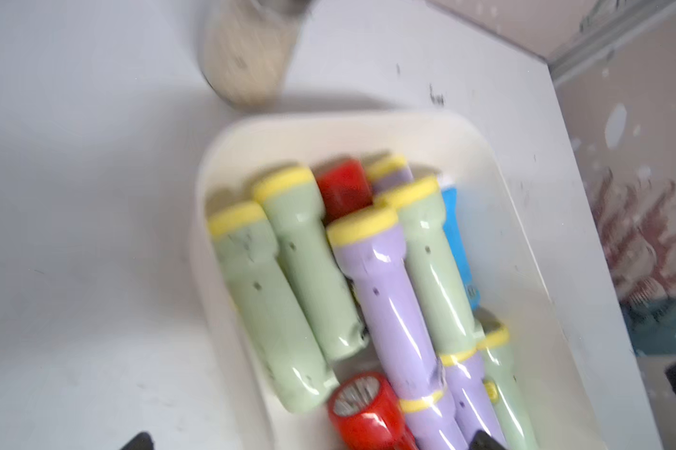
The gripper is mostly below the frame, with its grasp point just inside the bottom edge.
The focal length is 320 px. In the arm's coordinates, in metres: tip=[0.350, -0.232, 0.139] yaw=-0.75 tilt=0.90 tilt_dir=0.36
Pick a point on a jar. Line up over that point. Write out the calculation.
Jar: pixel (244, 57)
Going straight down, the gripper lands at: (214, 408)
Gap right in the image ≈ -0.008 m, ignoring height (the point only appears right of the landing spot because of the viewpoint)
Gap up in the image ≈ 0.205 m
Image right, in the arm's axes = (cos(yaw), sin(yaw)) = (cos(-0.75), sin(-0.75)) = (0.732, -0.682)
Image up, in the arm's axes = (-sin(yaw), cos(yaw)) = (0.682, 0.732)
Move = gap right × image right + gap up × image up = -0.008 × (0.732, -0.682) + 0.205 × (0.682, 0.732) = (0.134, 0.156) m
New position = tip + move = (0.350, -0.232) + (0.134, 0.156) = (0.484, -0.076) m
Distance to move = √(0.134² + 0.156²) = 0.206 m
Lined up before moving (within 0.02 m)? 0.206 ≥ 0.02, so no
